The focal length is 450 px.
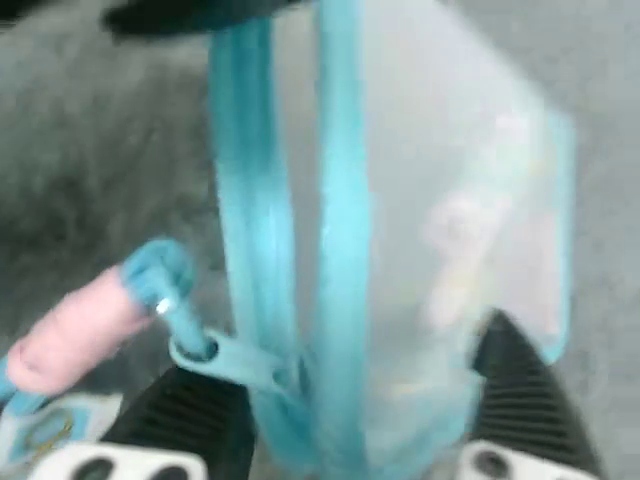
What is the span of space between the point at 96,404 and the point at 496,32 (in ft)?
0.938

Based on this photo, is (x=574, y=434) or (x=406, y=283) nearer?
(x=574, y=434)

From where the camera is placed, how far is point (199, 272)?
0.576ft

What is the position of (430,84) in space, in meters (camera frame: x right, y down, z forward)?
(0.052, -0.080, 0.233)

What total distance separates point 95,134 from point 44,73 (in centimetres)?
2.7

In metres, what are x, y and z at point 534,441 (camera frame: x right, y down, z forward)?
(0.037, 0.036, 0.082)

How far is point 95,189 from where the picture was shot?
164mm

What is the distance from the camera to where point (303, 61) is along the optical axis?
8.35 inches

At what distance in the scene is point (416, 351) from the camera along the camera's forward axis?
8.19 inches

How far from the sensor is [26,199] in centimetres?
15.5

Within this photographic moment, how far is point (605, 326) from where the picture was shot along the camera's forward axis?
28.6 cm

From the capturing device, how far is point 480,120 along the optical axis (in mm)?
242

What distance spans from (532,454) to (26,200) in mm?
166

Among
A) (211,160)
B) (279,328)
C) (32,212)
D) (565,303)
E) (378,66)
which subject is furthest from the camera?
(565,303)

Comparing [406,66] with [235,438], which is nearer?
[235,438]

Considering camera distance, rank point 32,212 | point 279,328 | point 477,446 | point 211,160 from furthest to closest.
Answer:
1. point 211,160
2. point 32,212
3. point 279,328
4. point 477,446

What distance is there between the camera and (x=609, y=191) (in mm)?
309

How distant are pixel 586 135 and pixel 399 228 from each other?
0.182 metres

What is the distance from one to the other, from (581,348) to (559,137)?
13.3 cm

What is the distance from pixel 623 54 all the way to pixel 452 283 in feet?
0.850

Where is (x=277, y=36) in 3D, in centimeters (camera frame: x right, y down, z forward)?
(-2.4, -9.4, 20.9)

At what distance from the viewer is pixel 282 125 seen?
20.3 centimetres
